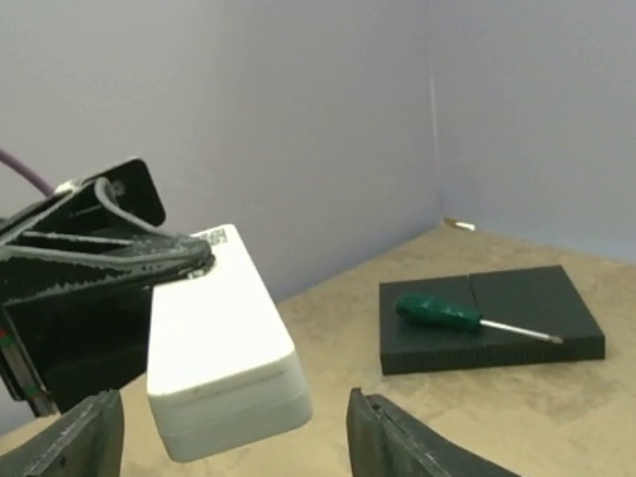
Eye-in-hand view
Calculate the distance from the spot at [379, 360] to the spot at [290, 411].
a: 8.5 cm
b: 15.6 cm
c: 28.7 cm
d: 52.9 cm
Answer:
d
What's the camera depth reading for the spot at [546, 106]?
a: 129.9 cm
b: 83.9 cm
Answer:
b
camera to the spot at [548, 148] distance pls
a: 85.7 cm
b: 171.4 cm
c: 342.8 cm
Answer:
a
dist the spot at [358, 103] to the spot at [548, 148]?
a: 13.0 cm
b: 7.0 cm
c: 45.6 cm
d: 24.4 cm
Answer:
d
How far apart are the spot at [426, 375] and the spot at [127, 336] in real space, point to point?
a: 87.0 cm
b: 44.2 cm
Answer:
b
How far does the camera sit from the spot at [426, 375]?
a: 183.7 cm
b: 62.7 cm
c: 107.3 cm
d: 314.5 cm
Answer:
b
